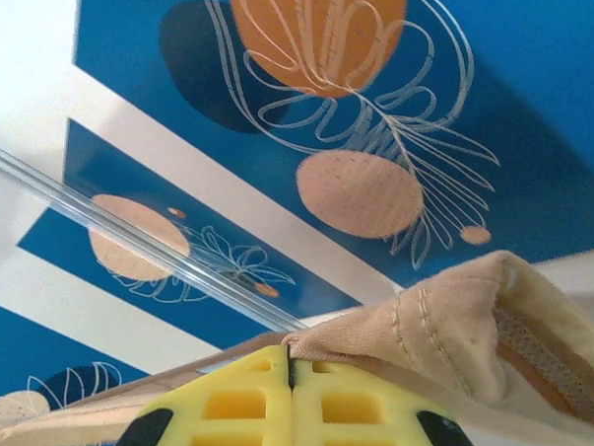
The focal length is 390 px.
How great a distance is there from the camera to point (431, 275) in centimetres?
60.7

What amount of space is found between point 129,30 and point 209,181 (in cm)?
23.9

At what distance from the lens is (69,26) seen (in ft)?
1.44

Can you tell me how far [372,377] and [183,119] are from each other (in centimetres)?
49.1

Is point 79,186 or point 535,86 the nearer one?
point 535,86

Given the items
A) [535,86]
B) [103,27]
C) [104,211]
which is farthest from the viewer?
[104,211]

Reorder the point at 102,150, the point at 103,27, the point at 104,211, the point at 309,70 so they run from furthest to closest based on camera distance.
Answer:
1. the point at 104,211
2. the point at 102,150
3. the point at 103,27
4. the point at 309,70

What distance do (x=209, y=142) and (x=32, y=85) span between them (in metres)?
0.28

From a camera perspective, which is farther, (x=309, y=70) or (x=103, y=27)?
(x=103, y=27)

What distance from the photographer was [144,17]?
15.65 inches

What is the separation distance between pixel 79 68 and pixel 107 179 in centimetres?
25.1

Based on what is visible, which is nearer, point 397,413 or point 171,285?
point 397,413

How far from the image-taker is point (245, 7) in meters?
0.35

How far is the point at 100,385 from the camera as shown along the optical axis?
0.74 metres

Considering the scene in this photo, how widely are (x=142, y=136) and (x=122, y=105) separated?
5.5 centimetres

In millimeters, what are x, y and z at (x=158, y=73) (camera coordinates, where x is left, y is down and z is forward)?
(165, -177, 455)

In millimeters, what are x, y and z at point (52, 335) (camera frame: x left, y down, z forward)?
(467, 216, 721)

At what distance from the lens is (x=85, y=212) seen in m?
0.80

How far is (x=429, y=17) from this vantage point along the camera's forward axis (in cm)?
31.0

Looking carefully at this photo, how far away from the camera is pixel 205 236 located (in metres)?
0.76

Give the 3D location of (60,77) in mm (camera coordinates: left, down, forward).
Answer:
(322, -198, 516)

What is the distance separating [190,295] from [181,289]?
0.03 meters

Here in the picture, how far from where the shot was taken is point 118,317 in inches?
31.20
